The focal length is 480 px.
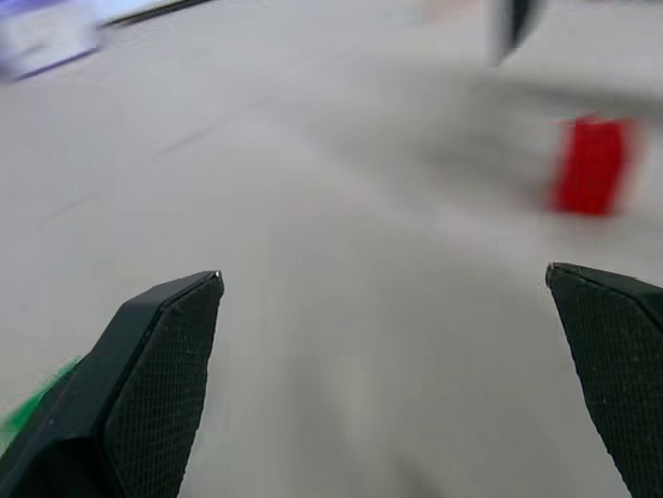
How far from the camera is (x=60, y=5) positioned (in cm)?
51.1

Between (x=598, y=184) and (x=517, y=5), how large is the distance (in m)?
0.091

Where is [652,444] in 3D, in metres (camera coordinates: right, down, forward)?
(0.047, 0.029, 0.066)

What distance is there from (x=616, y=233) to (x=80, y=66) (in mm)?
593

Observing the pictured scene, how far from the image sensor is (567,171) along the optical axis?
0.228 metres

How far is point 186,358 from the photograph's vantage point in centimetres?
8.0

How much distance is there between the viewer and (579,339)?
89 mm

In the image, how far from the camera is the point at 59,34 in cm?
53.2

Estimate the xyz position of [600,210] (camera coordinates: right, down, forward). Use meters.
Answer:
(0.135, -0.019, 0.233)

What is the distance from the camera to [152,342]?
0.068 meters

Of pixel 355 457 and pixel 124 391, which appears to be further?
pixel 355 457

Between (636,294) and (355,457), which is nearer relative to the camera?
(636,294)

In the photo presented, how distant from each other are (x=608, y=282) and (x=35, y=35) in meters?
0.611

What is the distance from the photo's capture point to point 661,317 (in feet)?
0.223

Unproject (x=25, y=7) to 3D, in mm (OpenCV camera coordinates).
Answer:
(-310, -245, 489)

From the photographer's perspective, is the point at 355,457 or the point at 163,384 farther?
the point at 355,457

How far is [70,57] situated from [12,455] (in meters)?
0.608

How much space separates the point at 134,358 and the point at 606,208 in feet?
0.777

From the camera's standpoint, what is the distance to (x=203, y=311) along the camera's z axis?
0.091 metres

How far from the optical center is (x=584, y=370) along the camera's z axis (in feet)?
0.283

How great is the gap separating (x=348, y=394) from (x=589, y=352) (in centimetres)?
10.4
